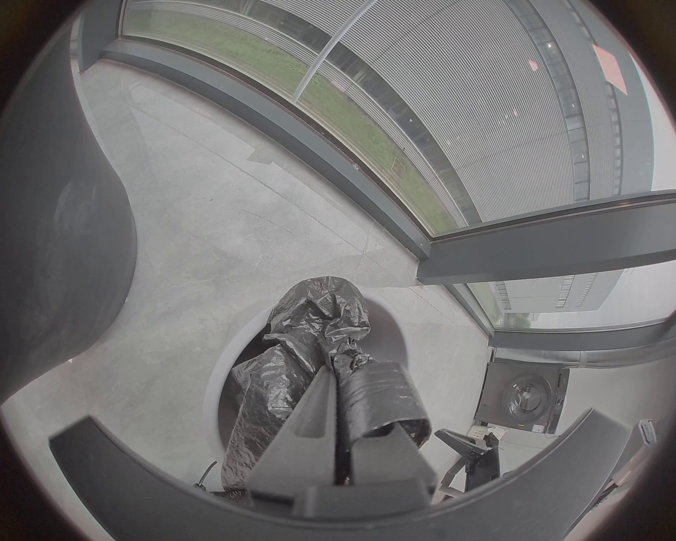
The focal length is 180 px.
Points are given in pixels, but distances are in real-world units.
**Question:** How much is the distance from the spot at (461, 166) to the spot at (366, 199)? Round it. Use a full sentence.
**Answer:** In the real scene, the spot at (461, 166) and the spot at (366, 199) are separated by 26 centimeters, point to point.

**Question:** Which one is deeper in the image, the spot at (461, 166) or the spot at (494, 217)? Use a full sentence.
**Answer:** Out of the spot at (494, 217) and the spot at (461, 166), the one further from the camera is the spot at (494, 217).

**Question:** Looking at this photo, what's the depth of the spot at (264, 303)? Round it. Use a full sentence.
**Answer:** The spot at (264, 303) appears at a camera distance of 34 centimeters.

